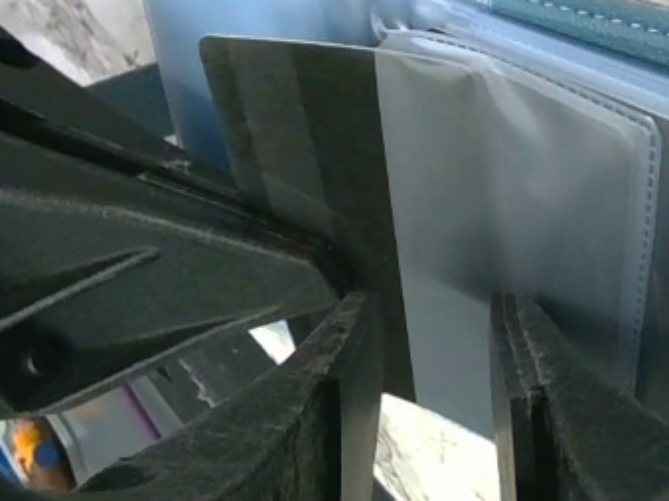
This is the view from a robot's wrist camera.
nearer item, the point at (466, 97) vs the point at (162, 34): The point at (466, 97)
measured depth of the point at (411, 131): 144mm
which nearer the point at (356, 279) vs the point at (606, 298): The point at (606, 298)
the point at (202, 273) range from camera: 174mm
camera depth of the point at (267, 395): 100mm
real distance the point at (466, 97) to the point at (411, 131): 15mm
